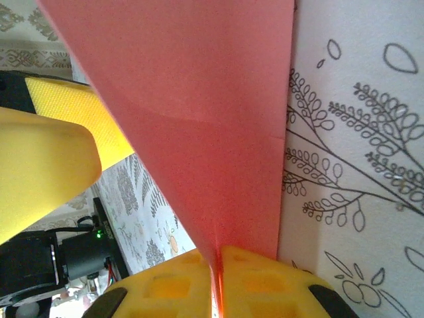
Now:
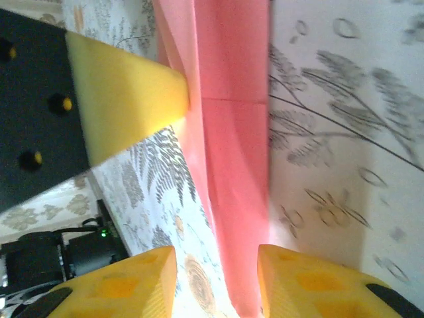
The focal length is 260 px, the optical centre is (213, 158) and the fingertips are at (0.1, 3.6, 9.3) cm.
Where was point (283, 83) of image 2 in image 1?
[304, 117]
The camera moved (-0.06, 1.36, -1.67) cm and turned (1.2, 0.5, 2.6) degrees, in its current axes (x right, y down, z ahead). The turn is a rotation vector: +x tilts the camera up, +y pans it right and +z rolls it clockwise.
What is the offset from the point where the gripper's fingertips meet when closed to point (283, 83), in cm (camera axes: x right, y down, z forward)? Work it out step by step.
Match in image 1: (304, 117)
Lens distortion: small
Corrected for the turn = (304, 117) rotated by (-1.2, -0.5, -2.6) degrees = (299, 119)
Disparity in y = 119 - 83 = 36 px
Pixels from centre = 119 - 158 = -39 px
Depth = (focal length · move down - pixels from centre · move ahead) / disparity = (260 · 1.36 - (-39) · (-1.67)) / 36 = (353.6 - 65.13) / 36 = 288.47 / 36 = 8.0 cm
Right of the camera = (x - centre x) · depth / focal length = (283 - 213) · 8.0 / 260 = 2.2 cm
Down from the camera = (y - centre y) · depth / focal length = (83 - 158) · 8.0 / 260 = -2.3 cm
From the fingertips = (right, down, depth) - fingertips = (2.2, -2.3, 8.0) - (0.1, 3.6, 9.3) = (2.1, -5.9, -1.3) cm
Between the fingers? no
